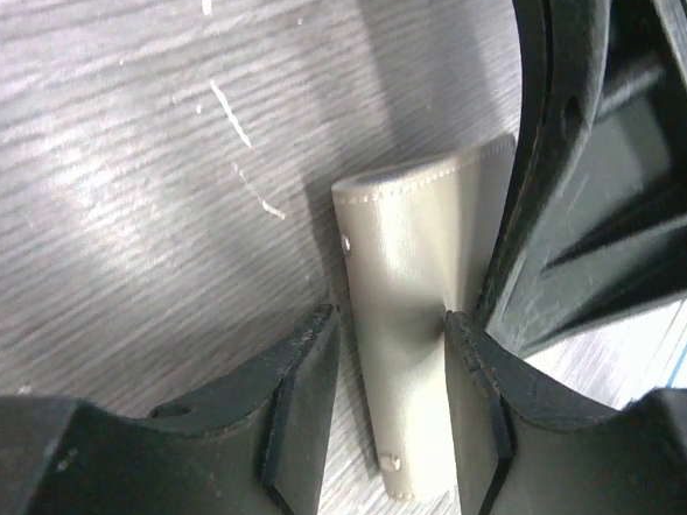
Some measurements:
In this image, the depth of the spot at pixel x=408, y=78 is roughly 16.6 cm.
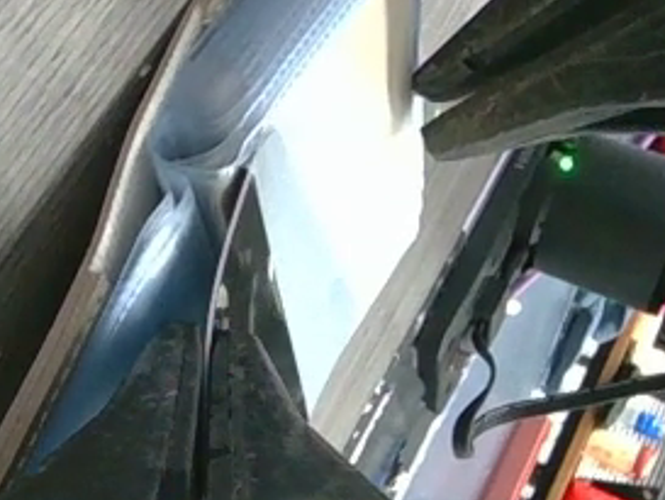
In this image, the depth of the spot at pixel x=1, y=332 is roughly 13.8 cm.
